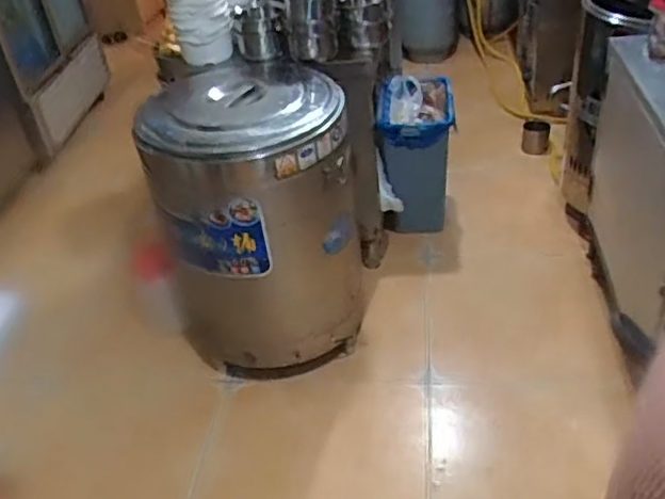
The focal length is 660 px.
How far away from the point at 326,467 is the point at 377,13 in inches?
53.77

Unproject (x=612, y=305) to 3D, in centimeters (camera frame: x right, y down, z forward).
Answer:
(95.6, 19.1, 225.4)

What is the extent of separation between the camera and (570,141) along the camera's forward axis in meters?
2.45

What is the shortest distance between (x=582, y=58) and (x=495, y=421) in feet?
4.03

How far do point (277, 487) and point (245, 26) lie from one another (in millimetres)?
1381

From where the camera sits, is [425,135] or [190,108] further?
[425,135]

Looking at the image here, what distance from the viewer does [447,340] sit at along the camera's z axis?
2.10 meters

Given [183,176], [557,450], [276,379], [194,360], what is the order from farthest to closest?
[194,360] > [276,379] > [557,450] > [183,176]

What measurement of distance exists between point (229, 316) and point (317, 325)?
0.807 ft

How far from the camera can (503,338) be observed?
2.11 meters

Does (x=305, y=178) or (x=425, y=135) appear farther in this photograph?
(x=425, y=135)

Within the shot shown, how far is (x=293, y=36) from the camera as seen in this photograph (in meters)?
2.00

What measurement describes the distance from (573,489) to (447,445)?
326mm

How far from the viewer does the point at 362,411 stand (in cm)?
184.8

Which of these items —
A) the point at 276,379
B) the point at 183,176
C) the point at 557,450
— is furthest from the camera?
the point at 276,379

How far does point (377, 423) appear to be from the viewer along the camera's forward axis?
5.932 feet

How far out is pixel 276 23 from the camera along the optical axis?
2067 millimetres

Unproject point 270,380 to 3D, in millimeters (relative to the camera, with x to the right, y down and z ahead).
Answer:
(-188, 394, 1993)

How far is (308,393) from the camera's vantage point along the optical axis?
1.91 meters

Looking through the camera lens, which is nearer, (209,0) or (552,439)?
(552,439)

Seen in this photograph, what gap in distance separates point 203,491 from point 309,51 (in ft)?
4.21

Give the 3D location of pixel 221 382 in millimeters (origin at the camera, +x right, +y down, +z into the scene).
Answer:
(-356, 424, 2109)

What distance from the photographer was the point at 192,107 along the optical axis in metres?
1.70
